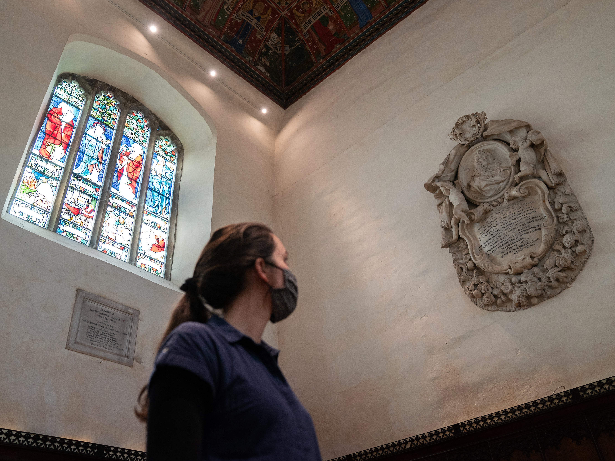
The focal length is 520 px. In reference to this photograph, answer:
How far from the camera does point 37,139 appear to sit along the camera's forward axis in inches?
251

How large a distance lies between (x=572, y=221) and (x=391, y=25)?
15.5 ft

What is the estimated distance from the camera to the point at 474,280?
5.23m

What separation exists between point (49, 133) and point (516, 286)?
226 inches

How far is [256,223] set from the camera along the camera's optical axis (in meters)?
1.62

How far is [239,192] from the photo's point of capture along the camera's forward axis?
785cm

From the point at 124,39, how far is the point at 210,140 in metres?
1.86

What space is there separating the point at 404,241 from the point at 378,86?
8.99ft

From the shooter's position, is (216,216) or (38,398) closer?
(38,398)

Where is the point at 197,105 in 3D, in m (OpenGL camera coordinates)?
(-1.70, 1.93, -8.04)

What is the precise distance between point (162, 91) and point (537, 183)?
18.3 feet

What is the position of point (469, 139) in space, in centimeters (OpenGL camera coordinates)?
(182, 102, -584)

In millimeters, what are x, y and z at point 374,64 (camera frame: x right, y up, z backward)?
(1032, 2567, -8068)

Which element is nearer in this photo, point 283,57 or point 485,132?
point 485,132

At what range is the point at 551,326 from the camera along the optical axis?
469 centimetres

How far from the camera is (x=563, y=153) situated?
527 centimetres

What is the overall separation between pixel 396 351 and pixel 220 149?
416 cm

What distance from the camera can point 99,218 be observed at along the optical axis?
6.48 meters

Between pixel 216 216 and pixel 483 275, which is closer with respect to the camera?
pixel 483 275

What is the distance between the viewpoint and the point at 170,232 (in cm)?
746

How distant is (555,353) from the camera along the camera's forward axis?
179 inches

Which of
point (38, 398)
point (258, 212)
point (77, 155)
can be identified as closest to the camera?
point (38, 398)

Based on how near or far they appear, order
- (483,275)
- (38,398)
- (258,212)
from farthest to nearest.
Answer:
(258,212) > (483,275) > (38,398)
